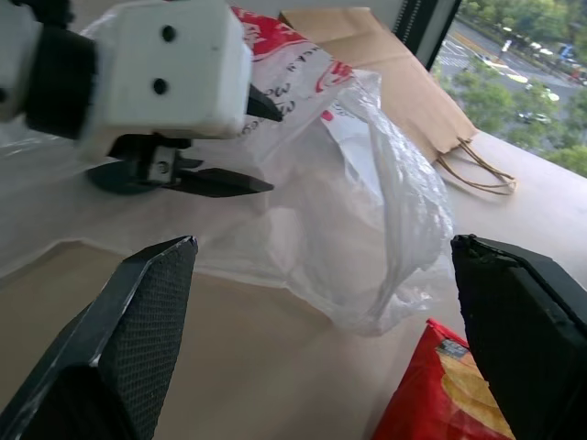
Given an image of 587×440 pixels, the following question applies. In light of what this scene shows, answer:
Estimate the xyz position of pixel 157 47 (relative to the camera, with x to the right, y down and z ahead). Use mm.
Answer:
(-48, -63, 131)

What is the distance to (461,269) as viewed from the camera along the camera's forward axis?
0.09 m

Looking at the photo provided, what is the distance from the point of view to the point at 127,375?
6.1 centimetres

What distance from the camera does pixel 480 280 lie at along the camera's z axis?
0.08m

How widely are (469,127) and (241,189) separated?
1.274ft

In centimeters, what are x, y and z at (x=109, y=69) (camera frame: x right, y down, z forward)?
(-6.9, -5.9, 13.9)

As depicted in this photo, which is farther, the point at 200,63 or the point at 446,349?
the point at 446,349

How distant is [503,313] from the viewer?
72mm

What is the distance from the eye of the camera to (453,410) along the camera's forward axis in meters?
0.18

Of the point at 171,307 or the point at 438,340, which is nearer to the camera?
the point at 171,307

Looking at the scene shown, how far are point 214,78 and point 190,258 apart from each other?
0.228 ft

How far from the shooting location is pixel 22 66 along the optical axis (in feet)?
0.45

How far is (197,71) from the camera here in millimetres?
130

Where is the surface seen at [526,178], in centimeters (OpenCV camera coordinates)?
(31.0, -5.4, 46.4)

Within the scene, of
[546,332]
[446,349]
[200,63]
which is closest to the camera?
[546,332]

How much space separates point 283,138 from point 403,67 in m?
0.28

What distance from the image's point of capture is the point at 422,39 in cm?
76.0

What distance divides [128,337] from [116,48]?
0.12 metres

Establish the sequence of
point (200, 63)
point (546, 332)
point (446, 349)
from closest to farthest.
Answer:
point (546, 332) → point (200, 63) → point (446, 349)

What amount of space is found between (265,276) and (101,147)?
136 mm

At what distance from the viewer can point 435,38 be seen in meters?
0.80

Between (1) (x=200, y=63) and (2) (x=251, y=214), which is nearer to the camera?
(1) (x=200, y=63)

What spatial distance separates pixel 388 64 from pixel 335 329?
13.11 inches
